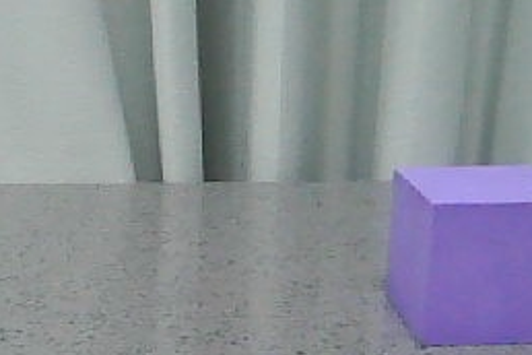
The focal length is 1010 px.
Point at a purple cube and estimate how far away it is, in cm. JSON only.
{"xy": [487, 240], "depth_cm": 39.2}
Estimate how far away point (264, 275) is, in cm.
48.7
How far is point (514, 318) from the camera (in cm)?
40.4
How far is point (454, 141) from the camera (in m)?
0.668
